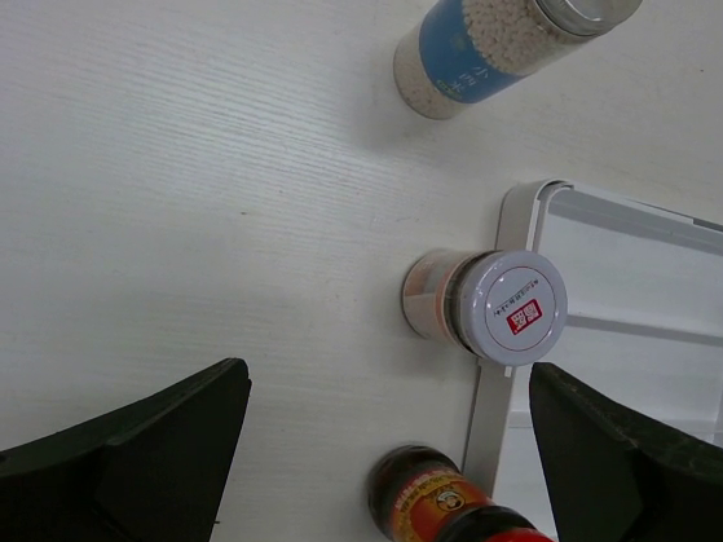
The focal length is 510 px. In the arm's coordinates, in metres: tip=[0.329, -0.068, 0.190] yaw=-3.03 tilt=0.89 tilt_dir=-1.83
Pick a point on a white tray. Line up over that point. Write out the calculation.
White tray: pixel (679, 296)
Going straight down, the gripper lands at: (279, 324)
Offset right in the image ≈ 0.334 m
Offset up in the image ≈ 0.014 m
Image right, in the arm's axes = (cos(yaw), sin(yaw)) = (cos(-3.03), sin(-3.03)) = (-0.994, -0.111)
Image up, in the arm's axes = (-sin(yaw), cos(yaw)) = (0.111, -0.994)
Move = offset right × image right + offset up × image up = 0.334 × (-0.994, -0.111) + 0.014 × (0.111, -0.994) = (-0.330, -0.051) m
New position = tip + move = (0.329, -0.068) + (-0.330, -0.051) = (-0.001, -0.119) m
Distance to move = √((-0.330)² + (-0.051)²) = 0.334 m
Lined up already (within 0.02 m)? 0.334 ≥ 0.02, so no
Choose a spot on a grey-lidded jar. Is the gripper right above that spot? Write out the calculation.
Grey-lidded jar: pixel (472, 48)
Going straight down, the gripper lands at: (279, 324)
Offset right in the image ≈ 0.078 m
Offset up in the image ≈ 0.140 m
Image right, in the arm's axes = (cos(yaw), sin(yaw)) = (cos(-3.03), sin(-3.03)) = (-0.994, -0.111)
Image up, in the arm's axes = (-sin(yaw), cos(yaw)) = (0.111, -0.994)
Move = offset right × image right + offset up × image up = 0.078 × (-0.994, -0.111) + 0.140 × (0.111, -0.994) = (-0.062, -0.148) m
New position = tip + move = (0.329, -0.068) + (-0.062, -0.148) = (0.267, -0.216) m
Distance to move = √((-0.062)² + (-0.148)²) = 0.160 m
Lined up (within 0.02 m)? 0.160 ≥ 0.02, so no
